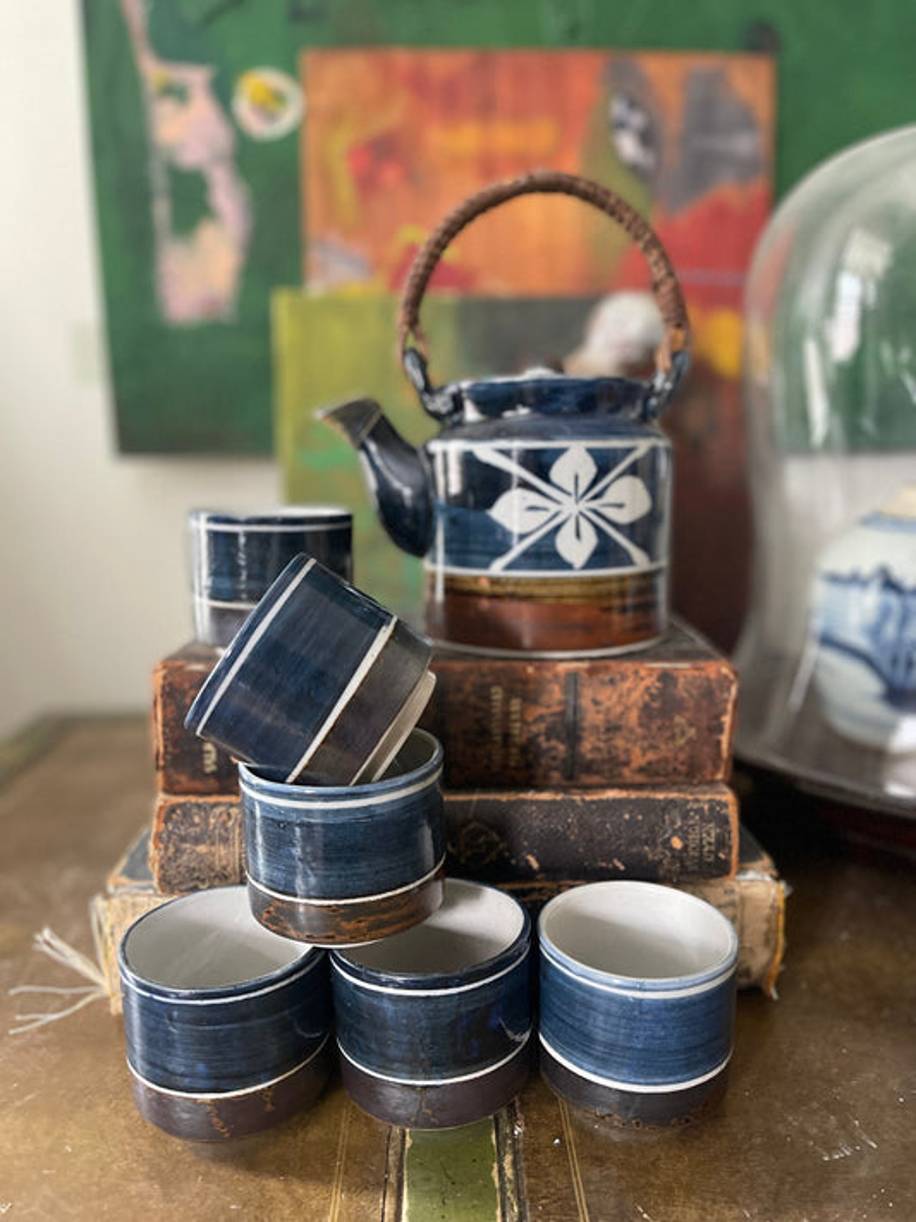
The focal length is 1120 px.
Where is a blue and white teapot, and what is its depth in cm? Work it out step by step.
Position in the image: (535, 473)
Endpoints: (528, 174), (538, 652)
Size in pixels = sqrt((538 - 528)^2 + (652 - 174)^2) = 478 px
Real size: about 19.6 cm
Depth = focal length * real size / size in pixels = 1120 * 19.6 / 478 = 45.9 cm
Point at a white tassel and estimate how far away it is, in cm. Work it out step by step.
Position in the image: (79, 992)
Endpoints: (21, 1033), (79, 951)
Size in pixels = sqrt((79 - 21)^2 + (1033 - 951)^2) = 100 px
Real size: about 4.2 cm
Depth = focal length * real size / size in pixels = 1120 * 4.2 / 100 = 47.0 cm
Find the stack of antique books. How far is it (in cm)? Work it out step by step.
Position in the image: (507, 786)
Endpoints: (157, 801), (729, 781)
Size in pixels = sqrt((729 - 157)^2 + (801 - 781)^2) = 572 px
Real size: about 22.9 cm
Depth = focal length * real size / size in pixels = 1120 * 22.9 / 572 = 44.8 cm
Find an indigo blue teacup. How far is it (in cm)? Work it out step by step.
Position in the image: (222, 1018)
Endpoints: (188, 896), (253, 1131)
Size in pixels = sqrt((253 - 188)^2 + (1131 - 896)^2) = 244 px
Real size: about 8.1 cm
Depth = focal length * real size / size in pixels = 1120 * 8.1 / 244 = 37.2 cm
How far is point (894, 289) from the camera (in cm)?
59.6
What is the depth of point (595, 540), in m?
0.454
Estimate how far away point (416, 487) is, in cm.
47.0
